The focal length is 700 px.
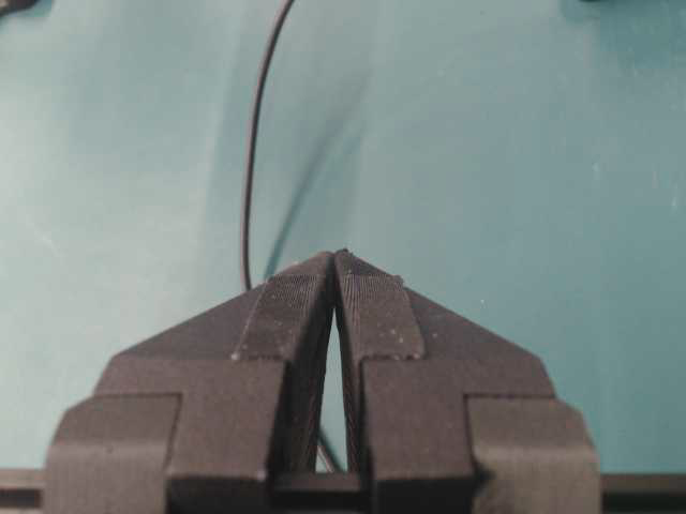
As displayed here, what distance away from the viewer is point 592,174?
0.268 m

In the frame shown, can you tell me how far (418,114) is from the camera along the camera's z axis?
30.8 centimetres

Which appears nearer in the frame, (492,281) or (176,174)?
(492,281)

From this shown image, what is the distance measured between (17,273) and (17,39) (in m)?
0.192

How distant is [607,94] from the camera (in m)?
0.281

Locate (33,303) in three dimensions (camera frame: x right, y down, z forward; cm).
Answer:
(-14.3, 1.7, 32.5)

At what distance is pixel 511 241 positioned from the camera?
0.264m

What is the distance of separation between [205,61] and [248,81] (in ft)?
0.118

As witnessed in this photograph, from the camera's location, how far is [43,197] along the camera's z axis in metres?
0.361

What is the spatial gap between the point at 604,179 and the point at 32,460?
251 millimetres

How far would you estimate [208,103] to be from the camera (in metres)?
0.359

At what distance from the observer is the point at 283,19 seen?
14.41 inches

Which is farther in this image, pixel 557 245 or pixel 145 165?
pixel 145 165

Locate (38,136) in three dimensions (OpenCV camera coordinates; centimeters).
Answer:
(-16.9, -7.3, 39.0)

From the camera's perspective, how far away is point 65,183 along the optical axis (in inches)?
14.24

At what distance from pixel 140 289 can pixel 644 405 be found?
0.207 m

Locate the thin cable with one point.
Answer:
[252,160]

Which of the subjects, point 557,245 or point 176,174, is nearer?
point 557,245
